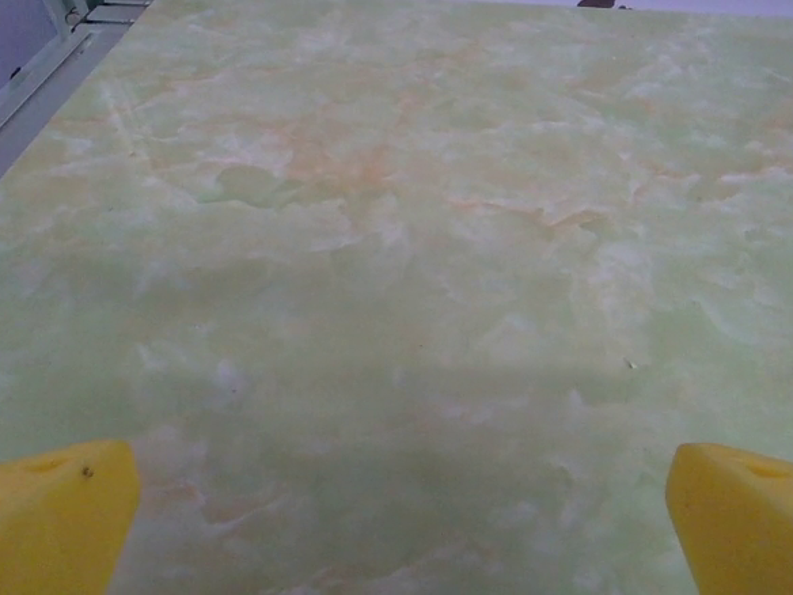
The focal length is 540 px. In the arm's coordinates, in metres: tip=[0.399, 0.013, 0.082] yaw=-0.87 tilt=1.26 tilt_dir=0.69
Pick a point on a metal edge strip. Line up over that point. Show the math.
Metal edge strip: at (46, 69)
Going straight down, the gripper lands at: (394, 547)
Offset right in the image ≈ -0.224 m
Offset up in the image ≈ 0.273 m
Image right, in the arm's axes = (cos(yaw), sin(yaw)) = (cos(-0.87), sin(-0.87)) = (0.645, -0.764)
Image up, in the arm's axes = (-sin(yaw), cos(yaw)) = (0.764, 0.645)
Move = offset right · image right + offset up · image up = -0.224 · (0.645, -0.764) + 0.273 · (0.764, 0.645) = (0.064, 0.347) m
Target = tip + move = (0.399, 0.013) + (0.064, 0.347) = (0.463, 0.360) m
Length of the move = √(0.064² + 0.347²) = 0.353 m
Lined up to begin with (within 0.02 m)? 0.353 ≥ 0.02, so no
